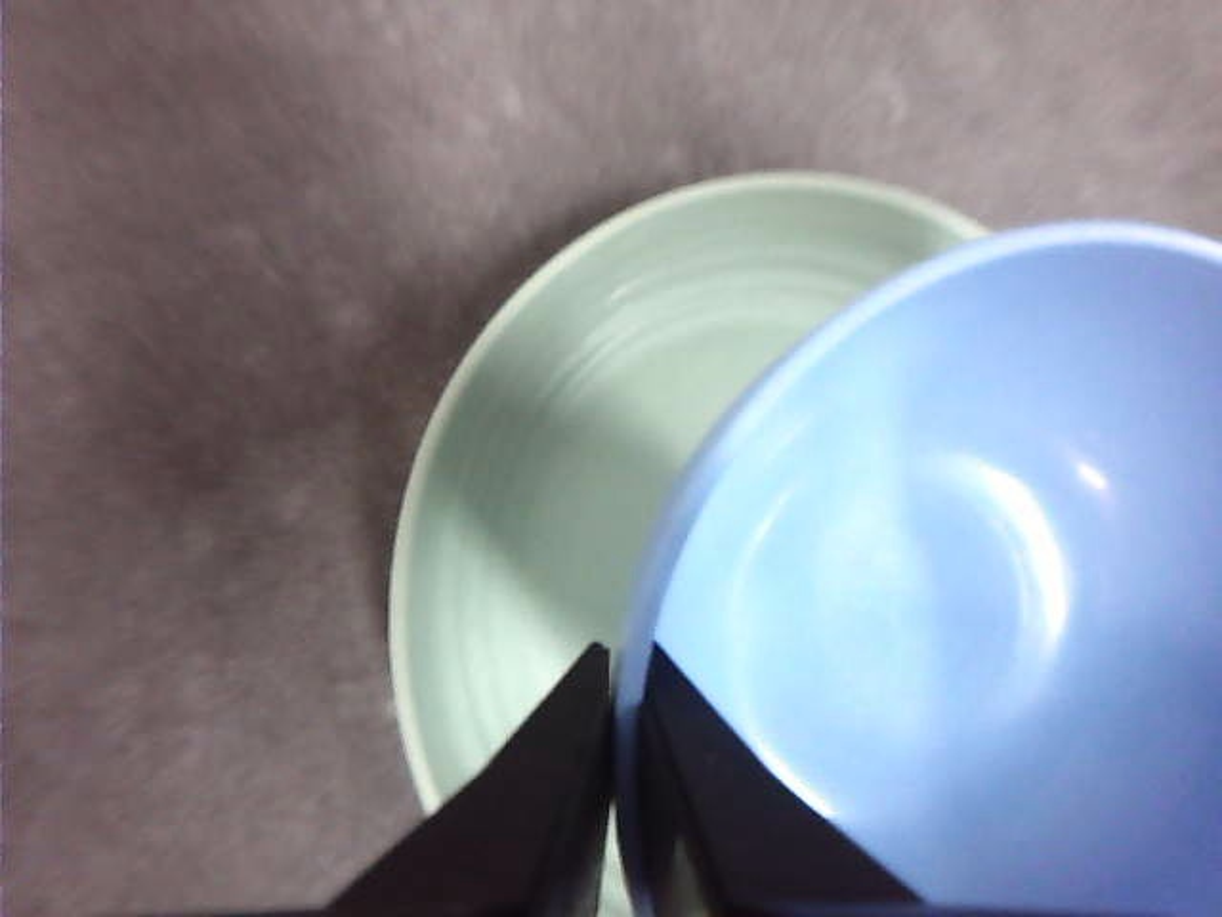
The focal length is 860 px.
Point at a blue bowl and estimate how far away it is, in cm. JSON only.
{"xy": [936, 562], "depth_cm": 16.2}
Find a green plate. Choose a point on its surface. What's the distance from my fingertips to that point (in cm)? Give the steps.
Where the fingertips would meet: pixel (632, 668), depth ≈ 12.3 cm
Green plate: pixel (566, 425), depth ≈ 20.9 cm
Forward = object depth − fingertip depth = 20.9 − 12.3 = 8.6 cm
Right of the fingertips ≈ -1.5 cm
Down from the fingertips ≈ -3.8 cm
Straight-line distance = √(forward² + right² + down²) = √(8.6² + (-1.5)² + (-3.8)²) = 9.5 cm
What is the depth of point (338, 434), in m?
0.200
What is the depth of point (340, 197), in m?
0.207
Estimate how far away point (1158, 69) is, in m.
0.283
